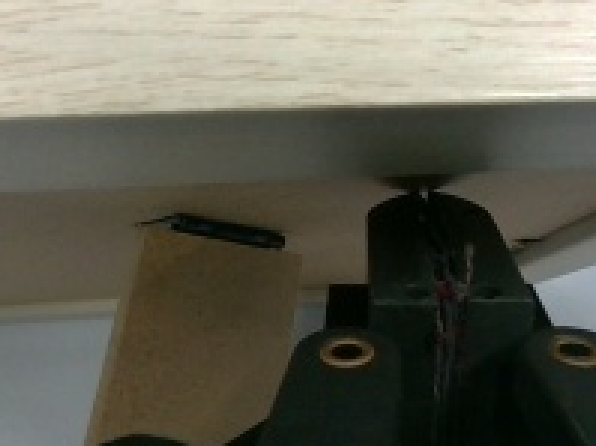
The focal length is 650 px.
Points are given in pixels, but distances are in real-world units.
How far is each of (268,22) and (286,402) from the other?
0.04 meters

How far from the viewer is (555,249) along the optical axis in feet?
0.60

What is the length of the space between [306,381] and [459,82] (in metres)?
0.03

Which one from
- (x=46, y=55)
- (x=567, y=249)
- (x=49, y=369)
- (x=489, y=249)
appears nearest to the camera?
(x=46, y=55)

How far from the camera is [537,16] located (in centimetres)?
6.3

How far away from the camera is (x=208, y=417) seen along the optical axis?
0.13 metres

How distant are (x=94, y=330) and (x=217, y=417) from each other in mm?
129

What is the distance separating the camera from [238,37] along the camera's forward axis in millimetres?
62

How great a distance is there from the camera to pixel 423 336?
79 millimetres

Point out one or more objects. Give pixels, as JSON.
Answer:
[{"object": "brown stand leg", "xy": [199, 330]}]

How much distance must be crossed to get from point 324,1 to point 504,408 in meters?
0.05

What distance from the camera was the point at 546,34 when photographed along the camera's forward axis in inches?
2.46

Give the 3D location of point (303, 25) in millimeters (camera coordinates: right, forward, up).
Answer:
(1, 62, 19)

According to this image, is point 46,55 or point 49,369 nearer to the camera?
point 46,55

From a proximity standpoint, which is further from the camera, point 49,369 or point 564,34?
point 49,369

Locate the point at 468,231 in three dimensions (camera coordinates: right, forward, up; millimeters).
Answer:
(25, 94, -1)

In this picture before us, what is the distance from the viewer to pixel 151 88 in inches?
2.34

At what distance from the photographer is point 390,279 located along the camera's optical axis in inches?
3.29
